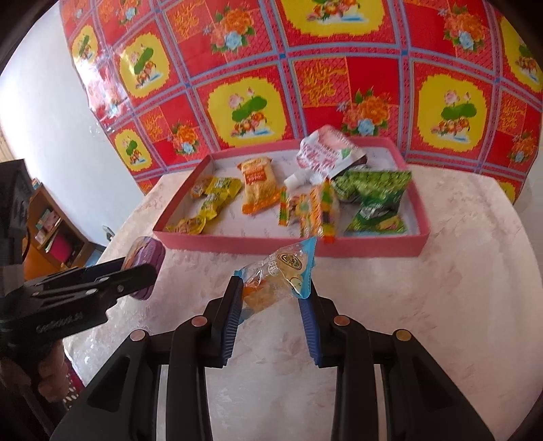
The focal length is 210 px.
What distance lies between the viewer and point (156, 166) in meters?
0.388

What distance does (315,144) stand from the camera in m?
0.235

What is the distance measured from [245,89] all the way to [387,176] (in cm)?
21.0

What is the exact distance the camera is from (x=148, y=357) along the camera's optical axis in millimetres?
56

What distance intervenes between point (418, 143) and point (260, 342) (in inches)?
11.80

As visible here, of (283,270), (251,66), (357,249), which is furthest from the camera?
(251,66)

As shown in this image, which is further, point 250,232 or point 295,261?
point 250,232

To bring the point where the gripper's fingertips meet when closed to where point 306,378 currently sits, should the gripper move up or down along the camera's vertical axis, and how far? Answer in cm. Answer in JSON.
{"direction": "down", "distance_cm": 6.6}

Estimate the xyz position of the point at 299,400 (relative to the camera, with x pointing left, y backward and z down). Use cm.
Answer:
(-1.8, -10.4, 11.6)

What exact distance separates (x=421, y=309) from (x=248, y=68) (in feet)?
1.037

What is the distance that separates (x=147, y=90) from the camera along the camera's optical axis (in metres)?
0.246

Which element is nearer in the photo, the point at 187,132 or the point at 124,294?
the point at 124,294

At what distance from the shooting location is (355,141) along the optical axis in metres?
0.249

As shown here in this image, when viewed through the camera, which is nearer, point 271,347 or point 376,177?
point 271,347

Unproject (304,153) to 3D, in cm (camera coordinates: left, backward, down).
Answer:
(-3.9, -23.9, -9.0)

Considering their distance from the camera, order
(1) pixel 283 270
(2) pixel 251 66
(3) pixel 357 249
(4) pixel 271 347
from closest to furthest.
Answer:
1. (1) pixel 283 270
2. (4) pixel 271 347
3. (3) pixel 357 249
4. (2) pixel 251 66

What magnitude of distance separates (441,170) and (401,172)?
0.140 meters

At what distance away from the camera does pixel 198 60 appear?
0.670ft

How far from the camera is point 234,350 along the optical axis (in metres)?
0.139

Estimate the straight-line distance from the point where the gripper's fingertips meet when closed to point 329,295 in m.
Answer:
0.052

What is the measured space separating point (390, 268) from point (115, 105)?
1.674ft

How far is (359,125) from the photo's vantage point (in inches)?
9.13

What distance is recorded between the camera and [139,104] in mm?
270

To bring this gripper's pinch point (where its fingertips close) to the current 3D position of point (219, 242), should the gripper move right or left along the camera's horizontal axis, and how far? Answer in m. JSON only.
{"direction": "left", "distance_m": 0.052}

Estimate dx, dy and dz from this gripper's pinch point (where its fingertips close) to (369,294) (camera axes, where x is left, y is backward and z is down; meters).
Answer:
(-0.074, -0.015, 0.016)

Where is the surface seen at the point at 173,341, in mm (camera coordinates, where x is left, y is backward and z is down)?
(35, -61, 41)

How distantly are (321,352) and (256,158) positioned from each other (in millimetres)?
261
